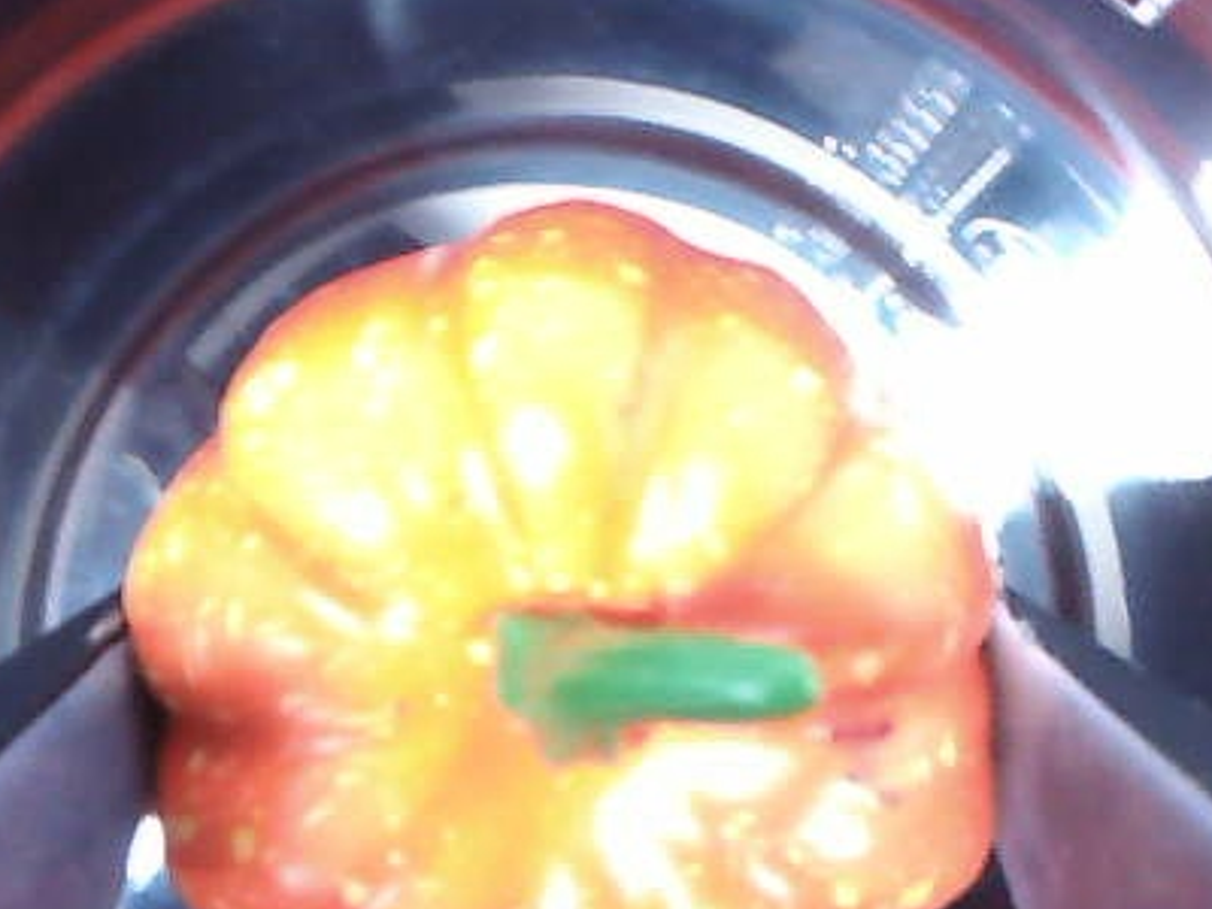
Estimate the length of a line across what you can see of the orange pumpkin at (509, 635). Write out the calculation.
Physical size ~ 7.3 cm
Edges: (135, 639), (983, 632)
Size in the image = sqrt((983 - 135)**2 + (639 - 632)**2) = 848 px
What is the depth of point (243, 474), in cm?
11.7
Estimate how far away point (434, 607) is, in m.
0.112
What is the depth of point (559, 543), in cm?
10.8
